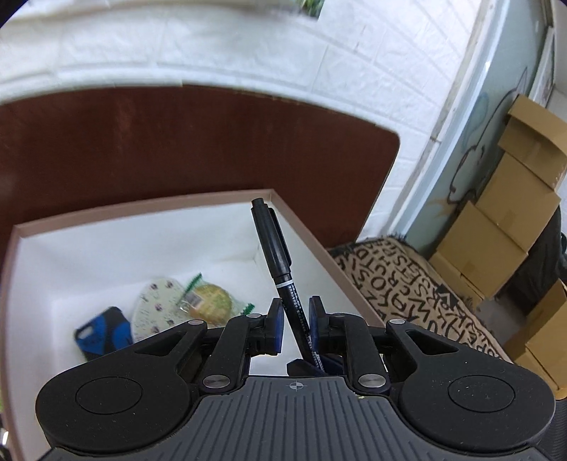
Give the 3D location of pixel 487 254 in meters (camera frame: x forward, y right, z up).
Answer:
(0.902, 0.816, -0.057)

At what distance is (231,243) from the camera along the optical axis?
1.096ft

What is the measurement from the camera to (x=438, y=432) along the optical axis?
1.51 inches

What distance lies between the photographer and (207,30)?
184 mm

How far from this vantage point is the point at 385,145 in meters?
0.388

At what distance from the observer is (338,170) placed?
0.366 m

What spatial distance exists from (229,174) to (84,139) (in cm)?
16.1

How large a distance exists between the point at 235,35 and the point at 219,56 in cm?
2.9

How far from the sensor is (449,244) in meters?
1.033

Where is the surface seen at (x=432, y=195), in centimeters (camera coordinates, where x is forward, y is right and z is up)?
(73.4, 42.9, 14.2)

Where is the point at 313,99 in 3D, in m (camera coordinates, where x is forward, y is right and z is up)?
(0.313, 0.026, 0.187)

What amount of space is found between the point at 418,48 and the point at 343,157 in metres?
0.271

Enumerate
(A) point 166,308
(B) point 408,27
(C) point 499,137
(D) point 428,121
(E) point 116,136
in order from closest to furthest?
(E) point 116,136, (A) point 166,308, (B) point 408,27, (D) point 428,121, (C) point 499,137

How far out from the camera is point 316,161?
334 mm

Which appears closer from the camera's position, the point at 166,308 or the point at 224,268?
the point at 166,308

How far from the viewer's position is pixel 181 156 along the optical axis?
231 mm

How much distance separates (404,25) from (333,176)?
0.951 ft

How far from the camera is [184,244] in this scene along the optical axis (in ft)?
0.955

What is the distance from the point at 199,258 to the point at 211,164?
125 millimetres

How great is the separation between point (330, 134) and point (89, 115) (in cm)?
27.3

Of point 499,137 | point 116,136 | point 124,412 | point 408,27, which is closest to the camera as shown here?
point 124,412

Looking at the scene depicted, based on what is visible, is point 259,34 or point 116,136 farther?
point 259,34

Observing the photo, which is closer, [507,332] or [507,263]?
[507,263]
